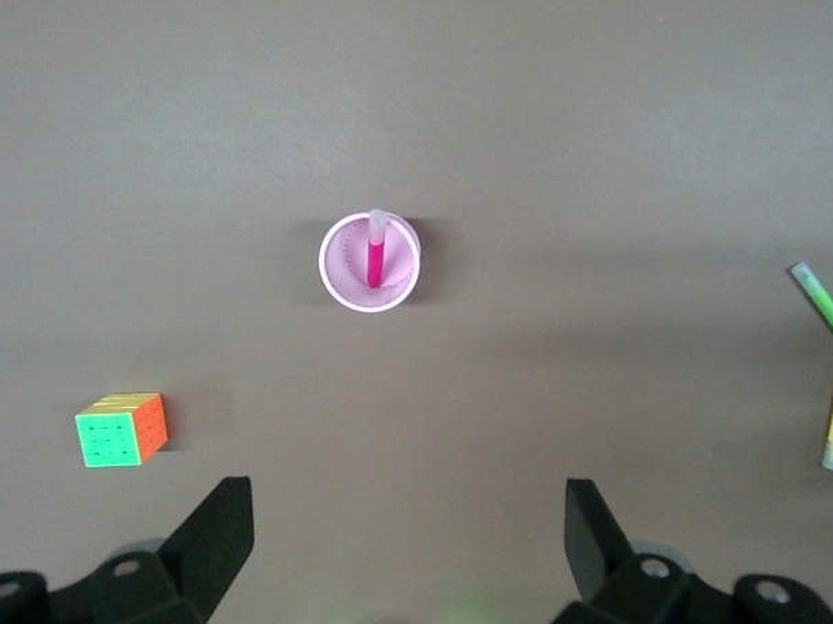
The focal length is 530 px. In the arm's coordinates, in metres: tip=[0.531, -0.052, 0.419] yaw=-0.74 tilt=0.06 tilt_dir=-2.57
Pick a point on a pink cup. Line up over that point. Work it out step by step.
Pink cup: at (334, 252)
Where the gripper would land: (440, 309)
Gap right in the picture ≈ -0.101 m
Gap up in the picture ≈ 0.068 m
Picture right, in the arm's axes = (cos(yaw), sin(yaw)) = (cos(-0.74), sin(-0.74)) = (0.738, -0.674)
Picture up, in the arm's axes = (-sin(yaw), cos(yaw)) = (0.674, 0.738)
Move = gap right × picture right + gap up × picture up = -0.101 × (0.738, -0.674) + 0.068 × (0.674, 0.738) = (-0.029, 0.118) m
Goal = tip + move = (0.531, -0.052) + (-0.029, 0.118) = (0.502, 0.066) m
Distance to move = √((-0.029)² + 0.118²) = 0.122 m
Lined up to begin with (within 0.02 m)? 0.122 ≥ 0.02, so no
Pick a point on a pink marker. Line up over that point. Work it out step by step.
Pink marker: at (377, 217)
Where the gripper would land: (440, 309)
Gap right in the picture ≈ -0.050 m
Gap up in the picture ≈ 0.098 m
Picture right, in the arm's axes = (cos(yaw), sin(yaw)) = (cos(-0.74), sin(-0.74)) = (0.738, -0.674)
Picture up, in the arm's axes = (-sin(yaw), cos(yaw)) = (0.674, 0.738)
Move = gap right × picture right + gap up × picture up = -0.050 × (0.738, -0.674) + 0.098 × (0.674, 0.738) = (0.029, 0.106) m
Goal = tip + move = (0.531, -0.052) + (0.029, 0.106) = (0.560, 0.054) m
Distance to move = √(0.029² + 0.106²) = 0.110 m
Lined up to begin with (within 0.02 m)? 0.110 ≥ 0.02, so no
